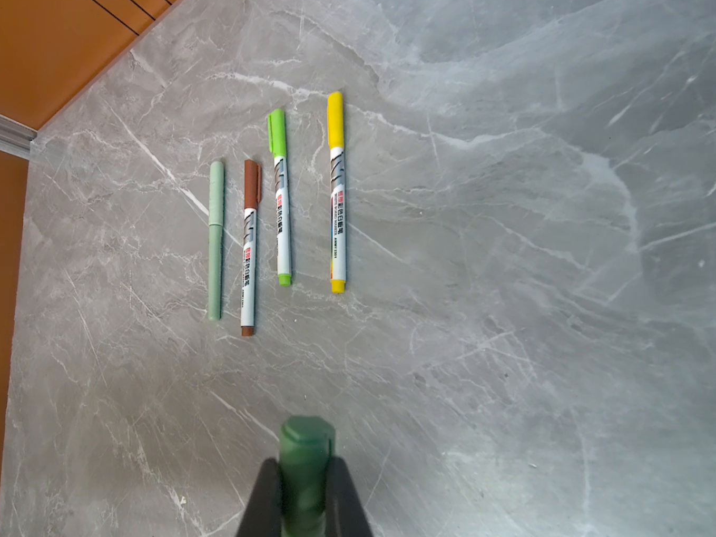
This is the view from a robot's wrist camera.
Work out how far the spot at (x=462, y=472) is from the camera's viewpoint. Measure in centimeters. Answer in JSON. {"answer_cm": 20.6}
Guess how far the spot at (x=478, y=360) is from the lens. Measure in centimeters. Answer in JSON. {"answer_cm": 21.2}
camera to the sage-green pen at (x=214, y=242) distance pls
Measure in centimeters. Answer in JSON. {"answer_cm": 30.4}
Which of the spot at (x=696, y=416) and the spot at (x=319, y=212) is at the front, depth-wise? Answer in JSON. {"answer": "spot at (x=696, y=416)"}
